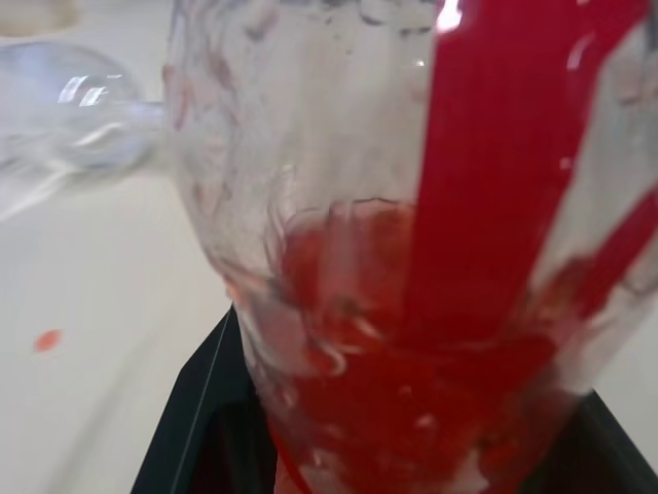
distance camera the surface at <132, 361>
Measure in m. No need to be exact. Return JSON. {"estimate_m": 0.15}
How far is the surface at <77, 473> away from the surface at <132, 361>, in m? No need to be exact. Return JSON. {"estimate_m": 0.04}
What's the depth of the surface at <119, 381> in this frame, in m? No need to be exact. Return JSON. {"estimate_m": 0.15}
